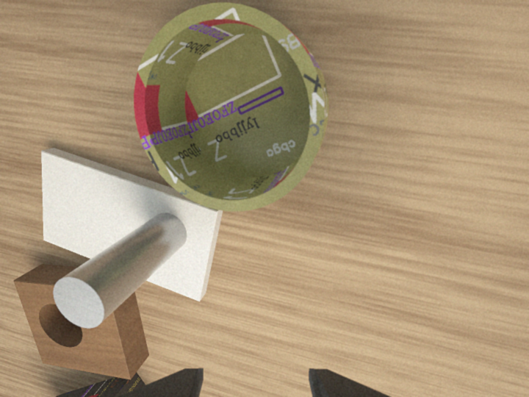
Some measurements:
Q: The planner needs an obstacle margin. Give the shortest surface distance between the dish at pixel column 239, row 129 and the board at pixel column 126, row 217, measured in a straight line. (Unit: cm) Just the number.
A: 1.4
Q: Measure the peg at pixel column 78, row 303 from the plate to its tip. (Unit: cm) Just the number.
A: 6.4
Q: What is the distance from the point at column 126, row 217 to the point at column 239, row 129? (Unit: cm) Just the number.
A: 8.2
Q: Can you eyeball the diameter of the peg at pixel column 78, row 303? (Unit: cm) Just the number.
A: 2.2
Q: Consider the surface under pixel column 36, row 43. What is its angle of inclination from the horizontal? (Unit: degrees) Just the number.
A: 0
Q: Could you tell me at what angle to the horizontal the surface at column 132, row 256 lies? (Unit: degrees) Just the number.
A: 90
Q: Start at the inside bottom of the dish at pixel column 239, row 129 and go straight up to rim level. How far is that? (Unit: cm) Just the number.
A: 3.1
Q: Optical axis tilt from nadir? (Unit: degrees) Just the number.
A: 24
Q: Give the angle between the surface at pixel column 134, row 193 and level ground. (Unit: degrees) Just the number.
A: 0
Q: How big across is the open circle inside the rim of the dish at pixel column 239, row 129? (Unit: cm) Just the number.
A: 6.6
